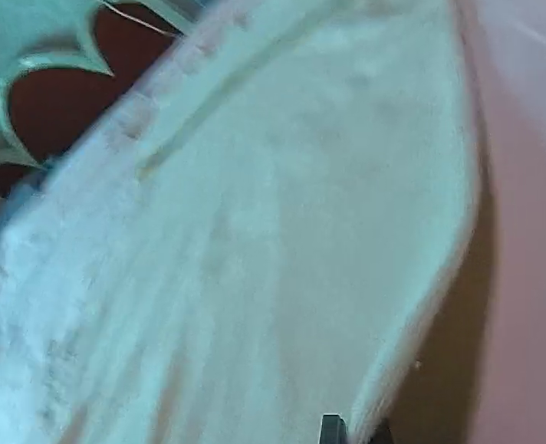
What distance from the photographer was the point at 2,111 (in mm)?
2389

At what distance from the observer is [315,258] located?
0.29 metres

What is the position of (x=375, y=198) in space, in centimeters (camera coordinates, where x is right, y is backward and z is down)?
(5.0, -28.2, -1.2)

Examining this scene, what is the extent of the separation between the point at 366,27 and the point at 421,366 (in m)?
0.28

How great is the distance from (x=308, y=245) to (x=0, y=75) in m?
2.47

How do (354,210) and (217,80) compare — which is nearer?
(354,210)

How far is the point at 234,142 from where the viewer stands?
0.47 meters

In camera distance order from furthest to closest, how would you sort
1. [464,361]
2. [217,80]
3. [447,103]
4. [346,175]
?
[217,80] > [346,175] > [447,103] > [464,361]

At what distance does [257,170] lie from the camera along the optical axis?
16.02 inches

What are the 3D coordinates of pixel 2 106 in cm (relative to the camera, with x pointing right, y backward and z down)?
(-122.9, -236.8, -54.6)

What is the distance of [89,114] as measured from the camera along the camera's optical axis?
2.35 meters

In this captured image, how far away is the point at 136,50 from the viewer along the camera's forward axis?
212.5 centimetres

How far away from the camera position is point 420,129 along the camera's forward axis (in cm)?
28.3

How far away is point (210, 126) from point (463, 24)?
28.7 cm

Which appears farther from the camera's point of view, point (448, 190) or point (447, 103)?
point (447, 103)

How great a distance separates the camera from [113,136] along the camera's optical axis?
33.99 inches

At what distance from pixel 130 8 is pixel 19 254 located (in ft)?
4.37

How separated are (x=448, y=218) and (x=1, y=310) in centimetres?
88.3

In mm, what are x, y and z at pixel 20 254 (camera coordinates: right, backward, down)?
(-465, -981, 48)

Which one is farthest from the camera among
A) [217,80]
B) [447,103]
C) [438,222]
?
[217,80]

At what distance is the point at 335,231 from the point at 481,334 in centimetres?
11.6

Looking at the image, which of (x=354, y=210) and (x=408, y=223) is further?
(x=354, y=210)

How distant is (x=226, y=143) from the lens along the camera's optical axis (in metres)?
0.48
